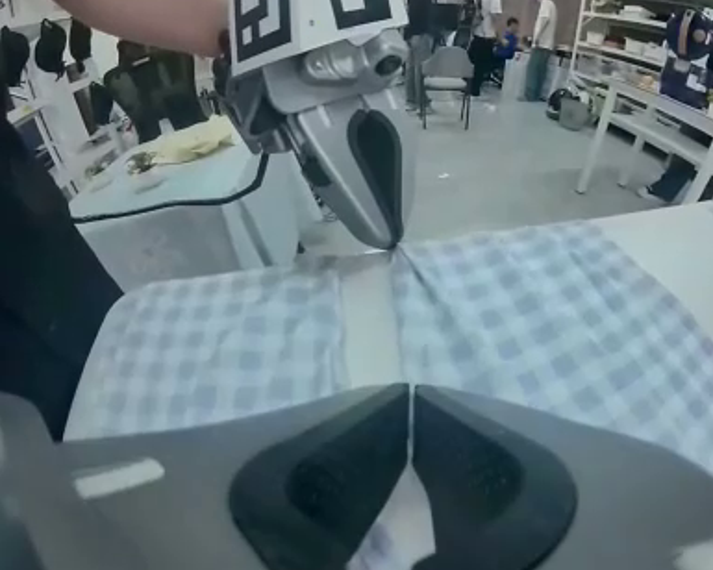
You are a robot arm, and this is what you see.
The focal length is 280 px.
9 centimetres — is point (360, 217) closer than that to the camera? Answer: Nope.
Give me the depth of point (599, 167). Answer: 162 centimetres.
How much distance separates the camera from point (491, 208)? Answer: 143 centimetres.
What is the distance between the camera and point (550, 71)? Answer: 275 centimetres.
Say whether point (187, 300) sits closer to the lens than point (519, 56) does. Answer: Yep.
